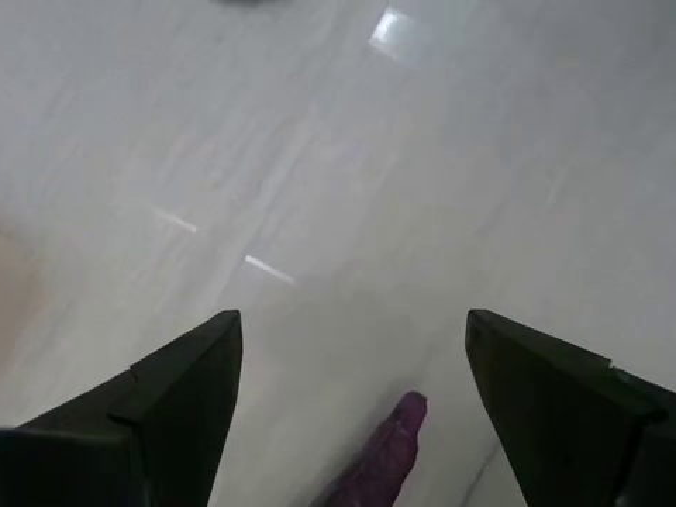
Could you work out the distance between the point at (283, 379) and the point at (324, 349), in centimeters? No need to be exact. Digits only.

3

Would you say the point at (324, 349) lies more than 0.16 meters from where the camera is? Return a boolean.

True

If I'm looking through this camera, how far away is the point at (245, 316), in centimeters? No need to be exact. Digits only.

26

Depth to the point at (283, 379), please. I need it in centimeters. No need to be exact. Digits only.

26

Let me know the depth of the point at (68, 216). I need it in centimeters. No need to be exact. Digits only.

26

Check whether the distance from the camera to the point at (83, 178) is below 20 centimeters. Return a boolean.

False

